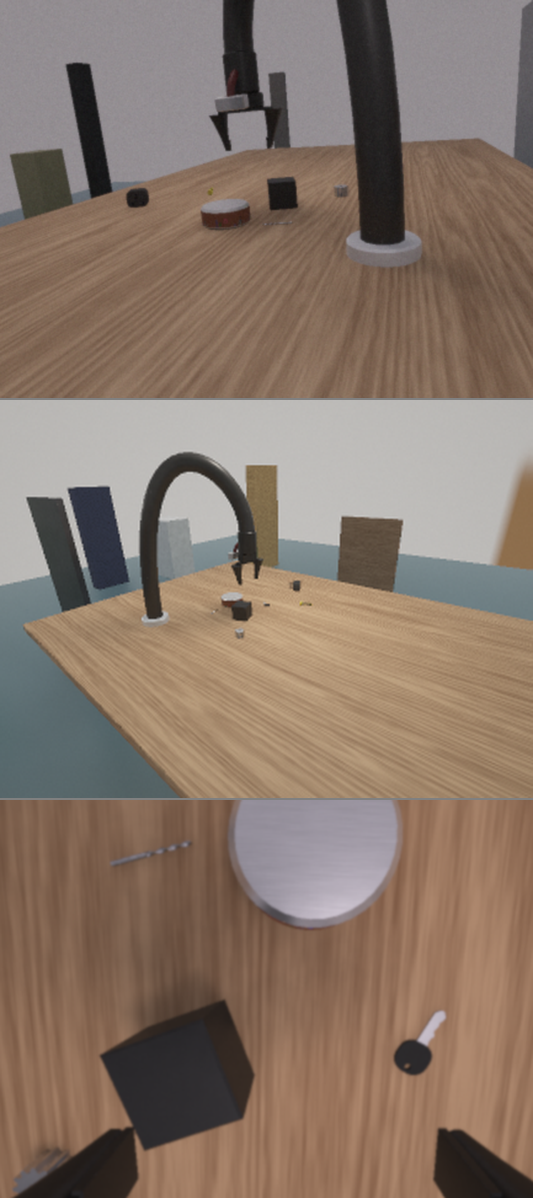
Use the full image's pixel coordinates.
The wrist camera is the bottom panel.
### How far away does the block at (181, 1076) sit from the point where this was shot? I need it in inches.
5.9

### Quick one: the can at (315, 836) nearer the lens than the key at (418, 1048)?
yes

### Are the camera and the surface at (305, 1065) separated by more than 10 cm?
yes

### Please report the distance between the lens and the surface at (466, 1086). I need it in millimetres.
195

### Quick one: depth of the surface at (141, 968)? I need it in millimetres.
197

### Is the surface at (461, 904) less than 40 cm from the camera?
yes

